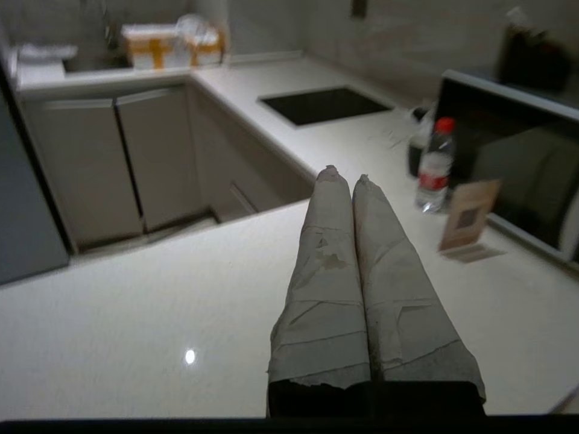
Measured point to point, the microwave seen at (563, 187) and the small card seen at (466, 217) are 0.17 m apart.
Comparing the small card seen at (466, 217) with the spot at pixel (301, 78), the object at greater depth is the spot at pixel (301, 78).
In this image, the depth of the microwave seen at (563, 187) is roughly 0.66 m.
Of the spot at pixel (255, 136) and the spot at pixel (151, 91), the more remote from the camera is the spot at pixel (151, 91).
From the lens, the spot at pixel (13, 44) is about 1.84 m away.
From the viewpoint of this photo, the spot at pixel (327, 64) is 1.86 m away.
The segment joining the spot at pixel (255, 136) and the spot at pixel (13, 106) has a length of 0.89 m.
